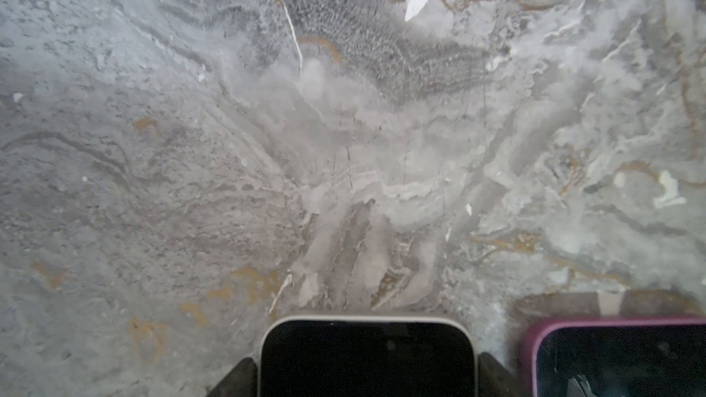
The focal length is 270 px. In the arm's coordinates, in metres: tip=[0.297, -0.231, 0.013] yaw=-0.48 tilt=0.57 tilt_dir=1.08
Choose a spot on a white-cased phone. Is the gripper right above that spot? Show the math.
White-cased phone: pixel (366, 384)
Where the gripper would land: (363, 373)
Gap right in the picture ≈ 0.002 m
Gap up in the picture ≈ -0.001 m
Picture right, in the arm's axes = (cos(yaw), sin(yaw)) = (cos(-0.48), sin(-0.48)) = (0.887, -0.462)
Picture up, in the arm's axes = (-sin(yaw), cos(yaw)) = (0.462, 0.887)
Move = gap right · picture right + gap up · picture up = 0.002 · (0.887, -0.462) + (-0.001) · (0.462, 0.887) = (0.001, -0.002) m
Target = tip + move = (0.297, -0.231) + (0.001, -0.002) = (0.298, -0.233) m
Length of the move = √(0.001² + (-0.002)²) = 0.002 m
Lined up (within 0.02 m)? 0.002 < 0.02, so yes
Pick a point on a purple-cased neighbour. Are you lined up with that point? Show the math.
Purple-cased neighbour: pixel (640, 364)
Where the gripper would land: (363, 373)
Gap right in the picture ≈ 0.091 m
Gap up in the picture ≈ 0.005 m
Picture right, in the arm's axes = (cos(yaw), sin(yaw)) = (cos(-0.48), sin(-0.48)) = (0.887, -0.462)
Picture up, in the arm's axes = (-sin(yaw), cos(yaw)) = (0.462, 0.887)
Move = gap right · picture right + gap up · picture up = 0.091 · (0.887, -0.462) + 0.005 · (0.462, 0.887) = (0.083, -0.038) m
Target = tip + move = (0.297, -0.231) + (0.083, -0.038) = (0.380, -0.269) m
Length of the move = √(0.083² + (-0.038)²) = 0.091 m
Lined up (within 0.02 m)? 0.091 ≥ 0.02, so no
